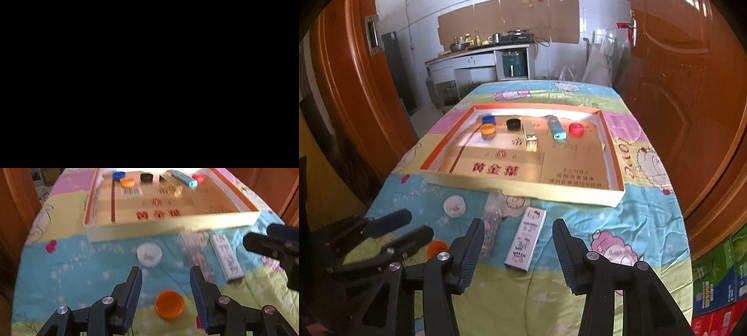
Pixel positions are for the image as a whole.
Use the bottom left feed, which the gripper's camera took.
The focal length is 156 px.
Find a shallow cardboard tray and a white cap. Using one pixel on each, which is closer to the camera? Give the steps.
Shallow cardboard tray: pixel (168, 227), depth ≈ 22.2 cm
White cap: pixel (148, 254), depth ≈ 19.2 cm
Compare the depths: 19.2 < 22.2
Closer to the camera: white cap
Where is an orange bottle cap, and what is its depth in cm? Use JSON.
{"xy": [169, 304], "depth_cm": 15.1}
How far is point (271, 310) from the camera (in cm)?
6.2
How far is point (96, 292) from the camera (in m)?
0.153
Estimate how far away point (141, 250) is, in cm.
19.3
